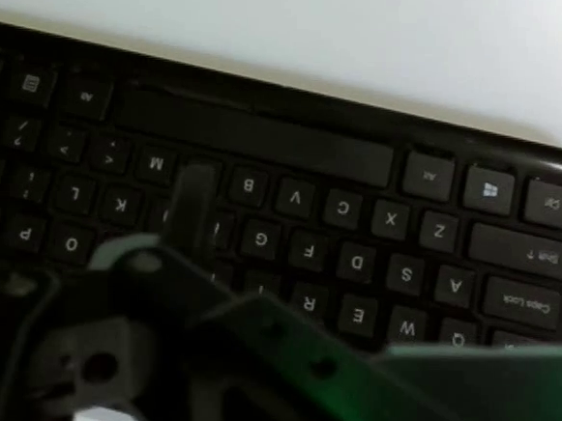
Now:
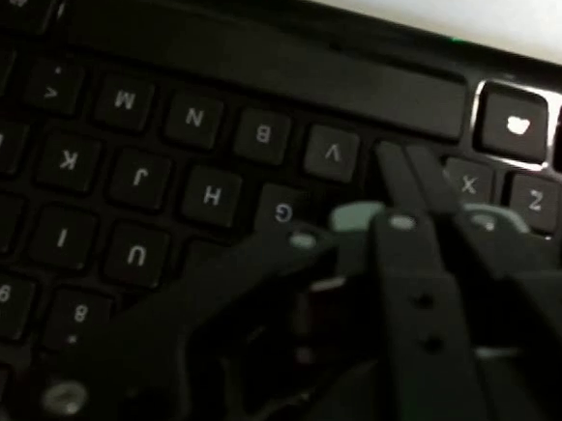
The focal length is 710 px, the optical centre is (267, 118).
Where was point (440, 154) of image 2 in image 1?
[372, 196]
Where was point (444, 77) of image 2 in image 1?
[379, 142]
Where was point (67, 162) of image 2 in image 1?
[120, 206]
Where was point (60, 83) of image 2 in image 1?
[114, 153]
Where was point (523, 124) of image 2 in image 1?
[435, 174]
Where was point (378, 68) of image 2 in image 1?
[330, 136]
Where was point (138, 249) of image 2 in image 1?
hidden
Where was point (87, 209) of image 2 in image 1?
hidden
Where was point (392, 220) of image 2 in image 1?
on the gripper
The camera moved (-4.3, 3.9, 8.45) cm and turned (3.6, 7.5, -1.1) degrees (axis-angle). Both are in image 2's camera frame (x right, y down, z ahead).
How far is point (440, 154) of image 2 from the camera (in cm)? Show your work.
Match in image 1: (372, 196)
Lens distortion: small
Corrected for the turn = (372, 196) rotated by (-3.6, -7.5, 1.1) degrees = (277, 242)
Parallax in x = 277 - 440 = -163 px
Pixels from centre = 277 - 267 = 10 px
Depth = (focal length * move right - pixels from centre * move ahead) / parallax = (710 * (-4.3) - 10 * 8.45) / (-163) = (-3053 - 84.5) / (-163) = -3137.5 / (-163) = 19.2 cm
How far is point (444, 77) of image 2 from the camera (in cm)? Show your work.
Match in image 1: (379, 142)
Lens distortion: small
Corrected for the turn = (379, 142) rotated by (-3.6, -7.5, 1.1) degrees = (284, 188)
Parallax in x = 284 - 444 = -160 px
Pixels from centre = 284 - 267 = 17 px
Depth = (focal length * move right - pixels from centre * move ahead) / parallax = (710 * (-4.3) - 17 * 8.45) / (-160) = (-3053 - 143.65) / (-160) = -3196.65 / (-160) = 20.0 cm
